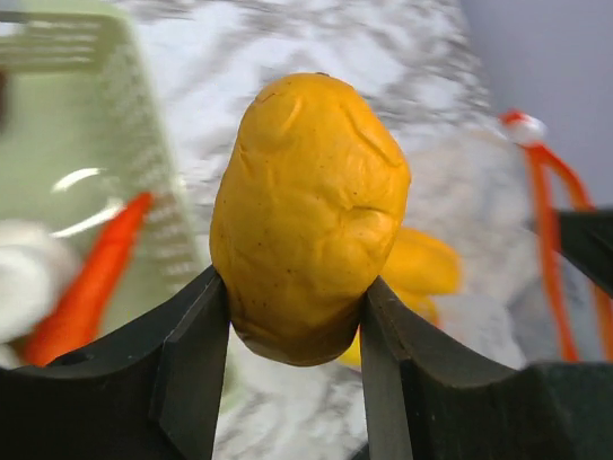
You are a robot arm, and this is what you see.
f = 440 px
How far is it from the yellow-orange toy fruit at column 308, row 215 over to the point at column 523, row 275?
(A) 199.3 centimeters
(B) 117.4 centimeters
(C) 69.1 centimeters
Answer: C
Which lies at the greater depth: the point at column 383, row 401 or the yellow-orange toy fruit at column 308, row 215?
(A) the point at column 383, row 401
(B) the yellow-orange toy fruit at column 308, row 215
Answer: B
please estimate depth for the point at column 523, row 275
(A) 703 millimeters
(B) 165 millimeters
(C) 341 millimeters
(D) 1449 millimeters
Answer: A
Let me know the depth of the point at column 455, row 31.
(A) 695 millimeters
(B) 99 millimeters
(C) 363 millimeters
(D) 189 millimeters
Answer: A
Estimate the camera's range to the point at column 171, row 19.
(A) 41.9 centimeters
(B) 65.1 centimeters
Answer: A
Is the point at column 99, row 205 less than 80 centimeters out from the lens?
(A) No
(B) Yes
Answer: B
